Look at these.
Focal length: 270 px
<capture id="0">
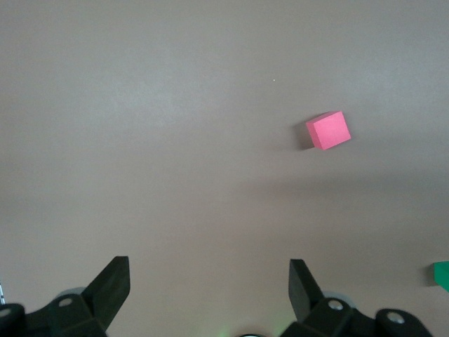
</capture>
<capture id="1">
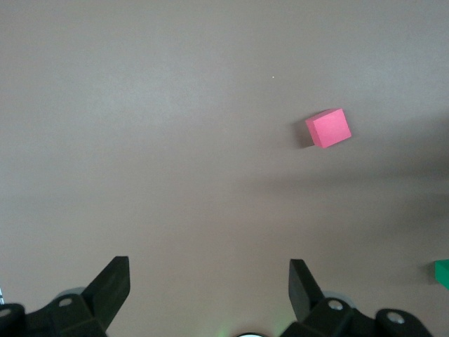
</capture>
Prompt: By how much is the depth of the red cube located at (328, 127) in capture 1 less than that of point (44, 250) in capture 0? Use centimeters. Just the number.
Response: 15.6

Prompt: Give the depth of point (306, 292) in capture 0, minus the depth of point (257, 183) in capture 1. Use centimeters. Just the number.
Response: -50.1

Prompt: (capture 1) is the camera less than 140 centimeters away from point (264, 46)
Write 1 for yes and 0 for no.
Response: 1

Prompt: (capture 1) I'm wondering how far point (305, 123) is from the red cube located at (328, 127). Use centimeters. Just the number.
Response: 6.8

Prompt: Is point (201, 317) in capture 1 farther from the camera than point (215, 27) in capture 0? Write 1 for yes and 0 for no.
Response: 1

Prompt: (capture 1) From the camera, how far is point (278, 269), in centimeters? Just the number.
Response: 66.1

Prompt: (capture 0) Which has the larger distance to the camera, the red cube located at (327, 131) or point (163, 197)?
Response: point (163, 197)

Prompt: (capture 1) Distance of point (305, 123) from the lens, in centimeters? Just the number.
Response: 58.6

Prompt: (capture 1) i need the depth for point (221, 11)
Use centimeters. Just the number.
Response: 54.6

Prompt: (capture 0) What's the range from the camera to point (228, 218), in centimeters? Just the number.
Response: 64.5

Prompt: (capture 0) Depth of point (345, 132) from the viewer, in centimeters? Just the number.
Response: 53.5

